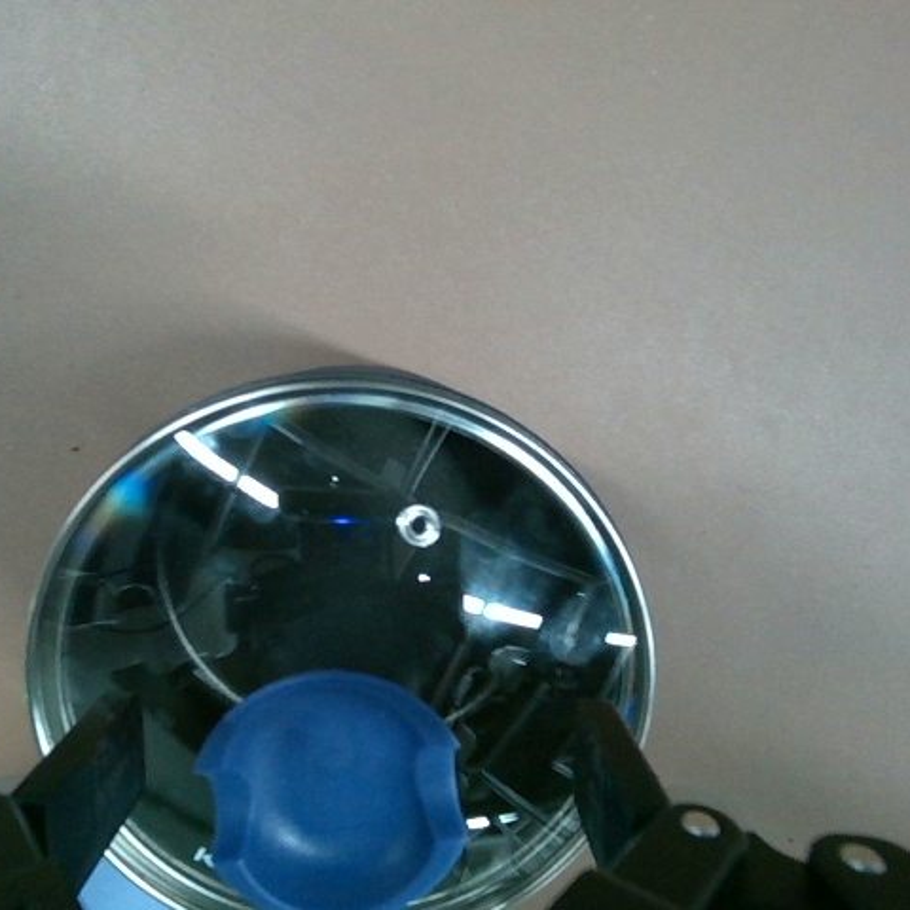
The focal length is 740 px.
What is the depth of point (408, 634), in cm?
20.1
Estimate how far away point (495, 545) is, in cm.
19.6
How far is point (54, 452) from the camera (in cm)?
26.8
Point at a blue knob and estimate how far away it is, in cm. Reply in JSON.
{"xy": [334, 785], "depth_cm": 15.9}
